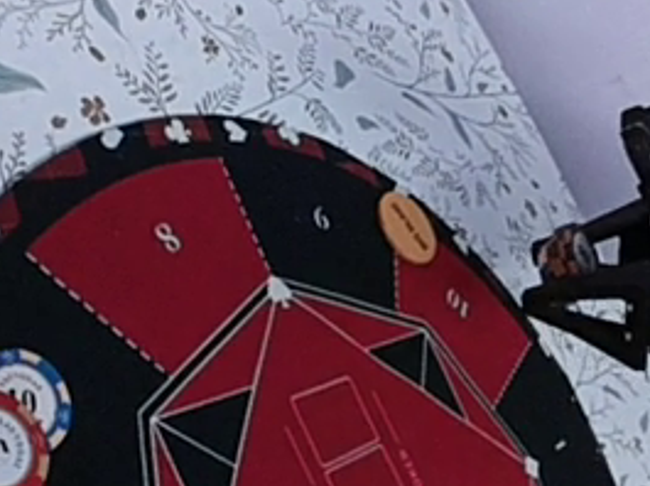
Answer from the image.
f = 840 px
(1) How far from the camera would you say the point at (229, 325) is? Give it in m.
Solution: 0.374
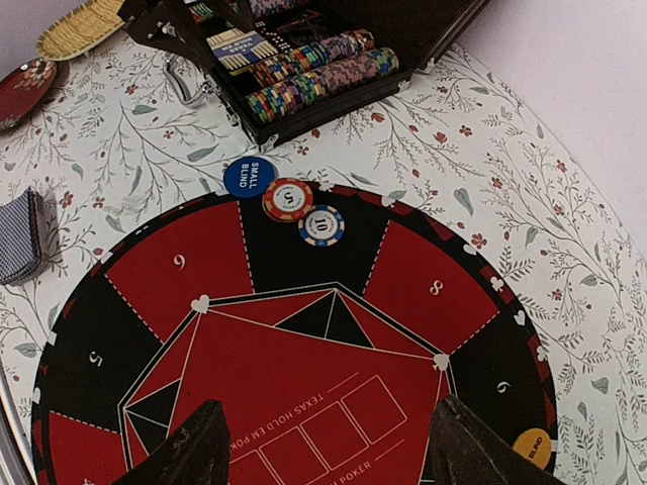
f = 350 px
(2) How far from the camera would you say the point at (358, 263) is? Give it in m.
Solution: 0.293
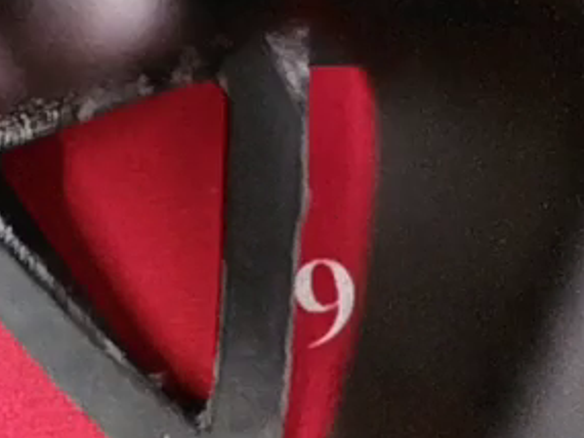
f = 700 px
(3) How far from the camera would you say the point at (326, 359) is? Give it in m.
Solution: 0.105
